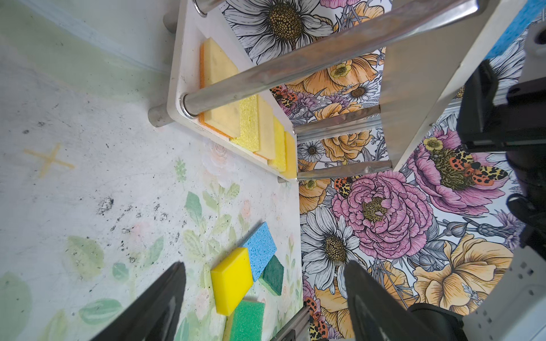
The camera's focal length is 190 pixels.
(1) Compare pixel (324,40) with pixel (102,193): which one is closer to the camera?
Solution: pixel (324,40)
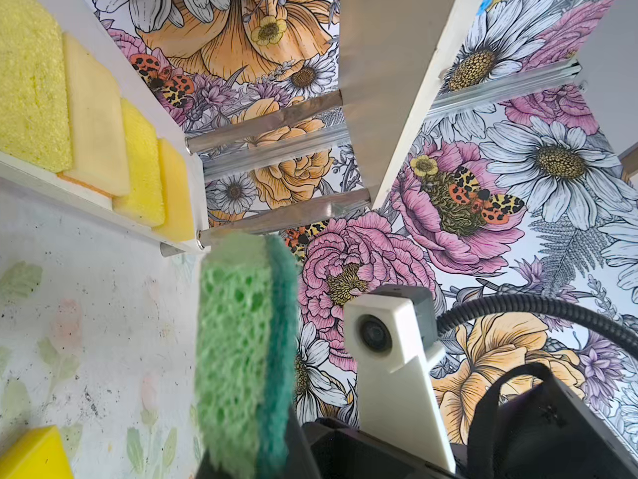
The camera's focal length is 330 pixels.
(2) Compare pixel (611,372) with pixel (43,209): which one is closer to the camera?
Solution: pixel (43,209)
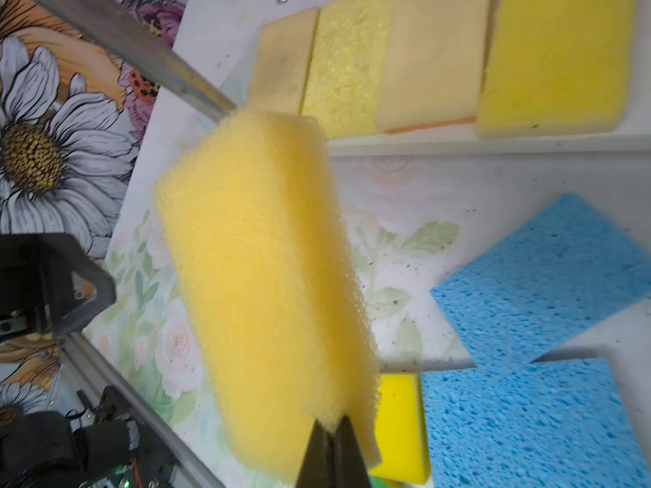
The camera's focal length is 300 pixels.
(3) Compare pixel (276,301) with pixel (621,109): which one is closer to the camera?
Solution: pixel (276,301)
